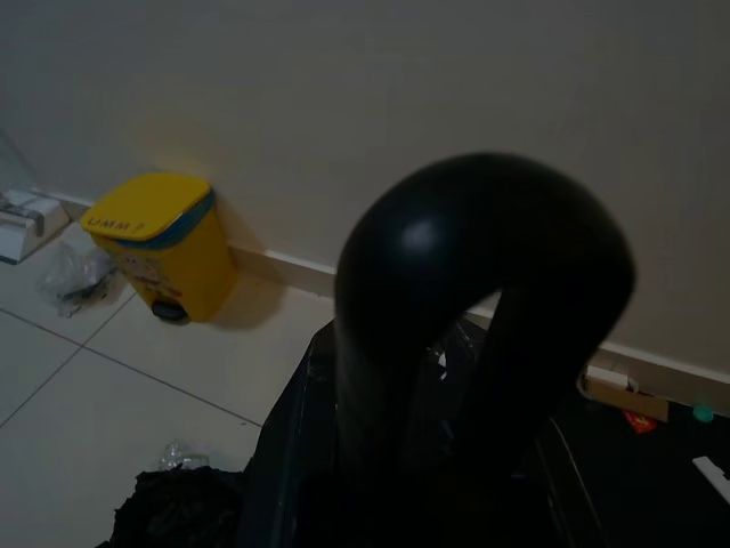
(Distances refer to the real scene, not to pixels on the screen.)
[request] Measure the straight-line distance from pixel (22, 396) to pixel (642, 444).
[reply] Roughly 131.5 cm
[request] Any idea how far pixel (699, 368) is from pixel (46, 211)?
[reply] Roughly 175.1 cm
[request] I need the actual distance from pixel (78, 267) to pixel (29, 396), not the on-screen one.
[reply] Roughly 33.4 cm
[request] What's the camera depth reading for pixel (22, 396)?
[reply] Roughly 105.4 cm
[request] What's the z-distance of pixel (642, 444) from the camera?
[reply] Roughly 85.1 cm
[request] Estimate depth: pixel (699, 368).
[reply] Roughly 84.1 cm
